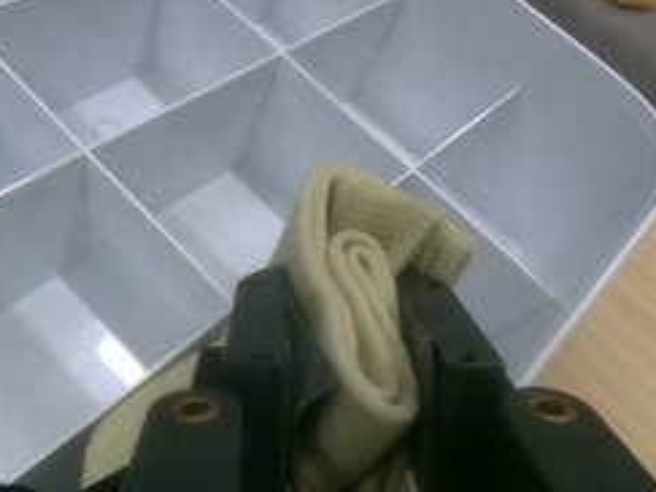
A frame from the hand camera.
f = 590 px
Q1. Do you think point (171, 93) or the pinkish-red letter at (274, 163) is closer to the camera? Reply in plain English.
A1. I can't answer that: there isn't a pinkish-red letter in the photo.

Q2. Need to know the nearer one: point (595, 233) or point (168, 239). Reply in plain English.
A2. Point (168, 239) is nearer the lens.

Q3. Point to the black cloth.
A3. The camera can't see the black cloth from here.

